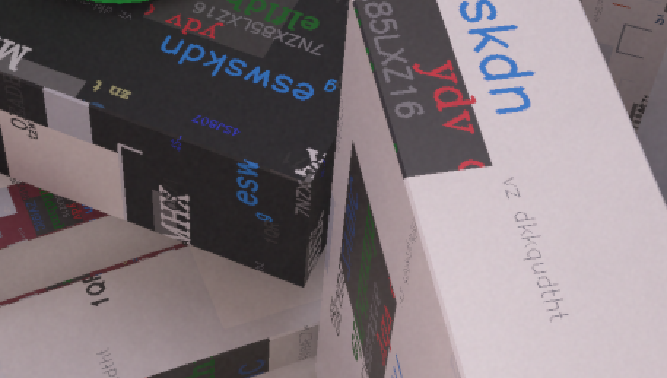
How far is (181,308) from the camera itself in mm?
535

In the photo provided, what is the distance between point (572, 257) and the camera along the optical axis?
0.343m

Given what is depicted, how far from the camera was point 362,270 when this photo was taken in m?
0.425

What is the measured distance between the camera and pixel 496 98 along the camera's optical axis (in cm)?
37.1

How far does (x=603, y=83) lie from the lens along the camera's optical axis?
1.235 feet

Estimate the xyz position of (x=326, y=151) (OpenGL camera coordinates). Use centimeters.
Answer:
(-0.2, 1.2, -46.4)

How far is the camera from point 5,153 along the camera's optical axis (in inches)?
20.15

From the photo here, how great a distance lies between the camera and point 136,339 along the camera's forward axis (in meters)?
0.527

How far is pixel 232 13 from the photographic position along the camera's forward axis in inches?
19.59

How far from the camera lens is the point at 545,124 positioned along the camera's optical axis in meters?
0.367
